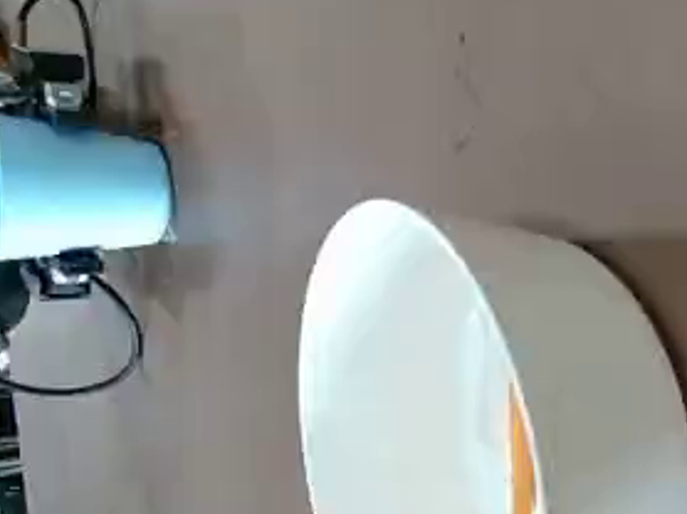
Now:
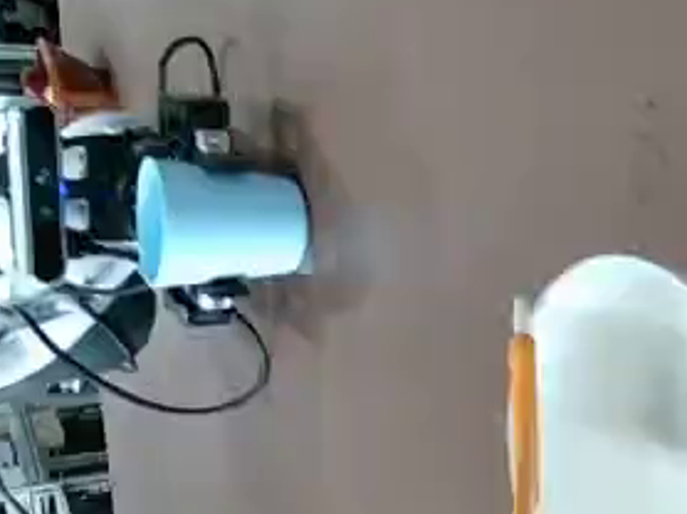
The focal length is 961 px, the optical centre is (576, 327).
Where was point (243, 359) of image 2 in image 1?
[117, 337]
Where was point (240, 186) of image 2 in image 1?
[90, 146]
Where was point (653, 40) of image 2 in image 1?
out of view
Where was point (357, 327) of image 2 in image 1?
[216, 299]
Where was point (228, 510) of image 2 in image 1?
[117, 495]
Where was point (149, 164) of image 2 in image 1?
out of view
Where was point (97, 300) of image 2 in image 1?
out of view
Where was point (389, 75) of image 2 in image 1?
[237, 23]
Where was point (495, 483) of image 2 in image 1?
hidden
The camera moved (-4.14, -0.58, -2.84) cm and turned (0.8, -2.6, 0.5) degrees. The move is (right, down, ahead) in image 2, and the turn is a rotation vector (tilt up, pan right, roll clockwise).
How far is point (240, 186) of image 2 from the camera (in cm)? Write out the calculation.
Same point in image 1: (90, 146)
Lens distortion: small
Without the rotation = (90, 146) rotated by (-0.8, 2.6, -0.5) degrees = (143, 168)
Disparity in x = 143 - 240 = -97 px
Pixels from centre = 143 - 576 = -433 px
Depth = (focal length · move right - pixels from centre · move ahead) / disparity = (961 · (-4.14) - (-433) · (-2.84)) / (-97) = (-3978.54 - 1229.72) / (-97) = -5208.26 / (-97) = 53.7 cm
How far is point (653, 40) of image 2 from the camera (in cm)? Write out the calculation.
Same point in image 1: out of view, so can't triangulate
Depth ≈ 28.5 cm
